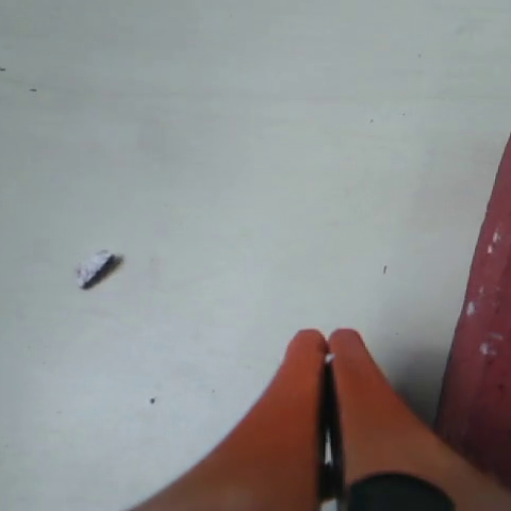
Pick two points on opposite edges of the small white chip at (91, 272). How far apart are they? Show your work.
Physical span: about 1.5 cm
Opposite edges: (77, 283), (115, 254)
Span in pixels = sqrt((115 - 77)^2 + (283 - 254)^2) = 48 px
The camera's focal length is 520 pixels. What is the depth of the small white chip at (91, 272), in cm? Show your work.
Depth = focal length * physical span / span in pixels = 520 * 1.5 / 48 = 16.2 cm
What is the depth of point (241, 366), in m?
0.165
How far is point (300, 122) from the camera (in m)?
0.193
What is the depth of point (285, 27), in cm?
20.9
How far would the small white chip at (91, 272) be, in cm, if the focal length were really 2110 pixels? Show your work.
Depth = focal length * physical span / span in pixels = 2110 * 1.5 / 48 = 65.9 cm
